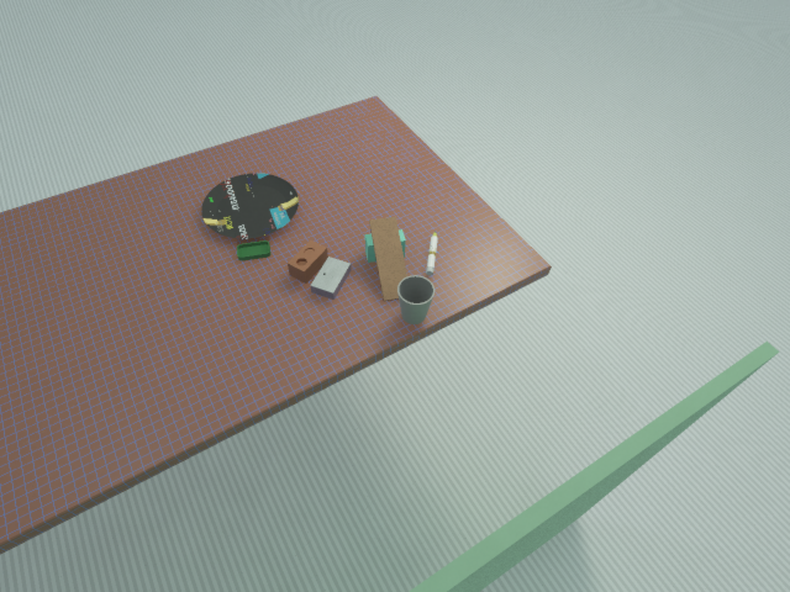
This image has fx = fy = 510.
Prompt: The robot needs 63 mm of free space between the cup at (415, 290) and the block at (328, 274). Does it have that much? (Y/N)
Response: Y.

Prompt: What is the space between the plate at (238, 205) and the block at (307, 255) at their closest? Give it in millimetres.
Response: Approximately 86 mm.

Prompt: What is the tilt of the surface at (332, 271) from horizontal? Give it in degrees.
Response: Approximately 0°.

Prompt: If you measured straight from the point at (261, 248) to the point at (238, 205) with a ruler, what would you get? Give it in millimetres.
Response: Approximately 144 mm.

